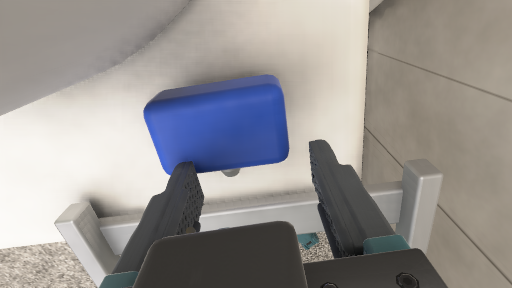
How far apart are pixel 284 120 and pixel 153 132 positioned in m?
0.074

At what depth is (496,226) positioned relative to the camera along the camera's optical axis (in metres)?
0.470

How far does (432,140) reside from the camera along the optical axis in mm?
623

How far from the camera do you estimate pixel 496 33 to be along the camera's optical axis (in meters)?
0.418

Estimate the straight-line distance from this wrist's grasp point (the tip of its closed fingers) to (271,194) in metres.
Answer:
0.081

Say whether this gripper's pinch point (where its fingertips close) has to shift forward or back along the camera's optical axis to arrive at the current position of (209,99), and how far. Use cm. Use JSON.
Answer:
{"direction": "back", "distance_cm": 1.9}

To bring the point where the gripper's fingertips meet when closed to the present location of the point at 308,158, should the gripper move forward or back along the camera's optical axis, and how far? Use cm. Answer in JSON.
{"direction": "forward", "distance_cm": 5.8}

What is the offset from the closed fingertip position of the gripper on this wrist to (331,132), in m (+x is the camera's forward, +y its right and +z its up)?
(0.047, 0.061, 0.025)

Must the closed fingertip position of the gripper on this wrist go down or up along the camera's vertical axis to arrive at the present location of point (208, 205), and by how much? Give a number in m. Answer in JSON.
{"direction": "down", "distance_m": 0.039}

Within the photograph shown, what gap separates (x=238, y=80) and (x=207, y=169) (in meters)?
0.056

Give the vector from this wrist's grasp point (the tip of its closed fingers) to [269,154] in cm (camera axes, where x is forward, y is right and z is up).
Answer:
(-0.5, 0.9, 1.0)

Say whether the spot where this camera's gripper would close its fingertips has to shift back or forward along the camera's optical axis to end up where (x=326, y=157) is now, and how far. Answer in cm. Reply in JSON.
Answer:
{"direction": "back", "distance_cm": 2.8}

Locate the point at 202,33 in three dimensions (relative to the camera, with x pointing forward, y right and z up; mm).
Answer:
(171, -35, 72)

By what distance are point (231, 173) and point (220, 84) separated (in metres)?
0.057

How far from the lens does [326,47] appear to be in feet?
0.575

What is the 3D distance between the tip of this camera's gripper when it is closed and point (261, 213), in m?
0.080

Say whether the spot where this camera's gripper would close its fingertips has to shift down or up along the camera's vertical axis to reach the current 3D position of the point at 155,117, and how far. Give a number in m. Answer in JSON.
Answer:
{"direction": "up", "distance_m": 0.030}

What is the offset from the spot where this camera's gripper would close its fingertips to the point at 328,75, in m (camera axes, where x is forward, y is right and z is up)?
(0.026, 0.052, 0.064)

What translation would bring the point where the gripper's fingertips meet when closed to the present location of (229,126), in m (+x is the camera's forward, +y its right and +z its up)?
(-0.014, -0.013, 0.026)

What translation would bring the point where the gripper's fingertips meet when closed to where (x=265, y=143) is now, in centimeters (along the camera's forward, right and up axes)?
(-0.9, 0.7, 1.6)
